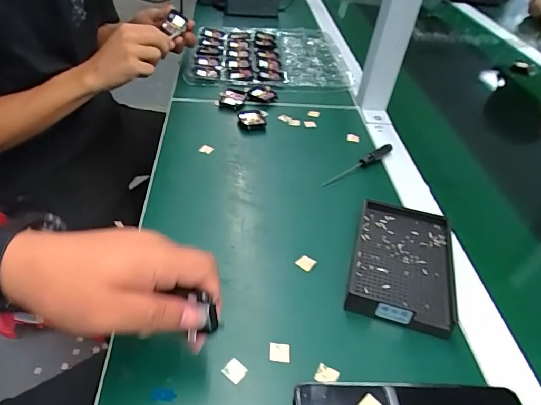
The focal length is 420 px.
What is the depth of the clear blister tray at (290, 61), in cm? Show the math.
Edge pixels: (185, 71), (350, 73)
Physical span parallel to the image plane ~ 31.7 cm
Span in the image = sqrt((350 - 185)**2 + (73 - 71)**2) = 165 px
Depth = focal length * physical span / span in the image = 420 * 31.7 / 165 = 80.7 cm
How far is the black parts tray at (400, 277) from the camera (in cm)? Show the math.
Edge pixels: (421, 211), (395, 323)
Physical span parallel to the image plane ~ 11.2 cm
Span in the image = sqrt((421 - 395)**2 + (323 - 211)**2) = 115 px
Depth = focal length * physical span / span in the image = 420 * 11.2 / 115 = 40.9 cm
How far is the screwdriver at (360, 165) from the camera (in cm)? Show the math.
Edge pixels: (323, 186), (392, 146)
Physical span parallel to the image plane ~ 10.4 cm
Span in the image = sqrt((392 - 323)**2 + (186 - 146)**2) = 80 px
Depth = focal length * physical span / span in the image = 420 * 10.4 / 80 = 54.6 cm
